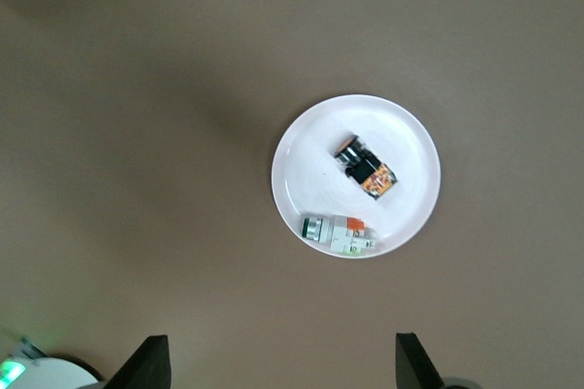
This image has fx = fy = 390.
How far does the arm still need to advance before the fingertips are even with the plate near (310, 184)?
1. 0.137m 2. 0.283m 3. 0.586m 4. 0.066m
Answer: 2. 0.283m
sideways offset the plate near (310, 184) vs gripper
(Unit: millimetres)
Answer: Right 17mm.
